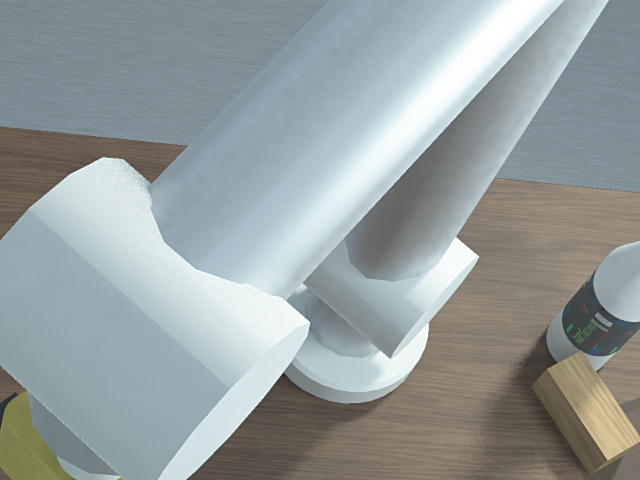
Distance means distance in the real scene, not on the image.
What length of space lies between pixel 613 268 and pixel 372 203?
54.1 cm

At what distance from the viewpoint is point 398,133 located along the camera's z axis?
0.626 meters

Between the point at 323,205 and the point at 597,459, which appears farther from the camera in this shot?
the point at 597,459

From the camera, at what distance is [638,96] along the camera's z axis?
8.043ft

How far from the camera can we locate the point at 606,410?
119.8 centimetres

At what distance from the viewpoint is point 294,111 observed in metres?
0.613

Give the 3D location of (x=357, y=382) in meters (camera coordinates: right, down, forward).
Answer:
(0.031, 0.119, 1.171)

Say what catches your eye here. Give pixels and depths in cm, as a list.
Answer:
- block (586, 412): 119.3 cm

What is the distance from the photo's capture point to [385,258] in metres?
1.030

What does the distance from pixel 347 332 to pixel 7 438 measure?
447mm

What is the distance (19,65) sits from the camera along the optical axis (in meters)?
2.229

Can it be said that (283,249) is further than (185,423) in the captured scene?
Yes

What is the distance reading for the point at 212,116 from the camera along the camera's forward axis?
2258 millimetres

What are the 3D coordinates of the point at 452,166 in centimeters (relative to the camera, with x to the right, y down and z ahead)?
(8.7, -4.8, 91.9)

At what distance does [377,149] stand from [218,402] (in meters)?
0.135

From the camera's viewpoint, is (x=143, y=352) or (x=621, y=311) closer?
(x=143, y=352)

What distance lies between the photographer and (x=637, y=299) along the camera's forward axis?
112.9 cm

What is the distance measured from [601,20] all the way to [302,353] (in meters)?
1.518
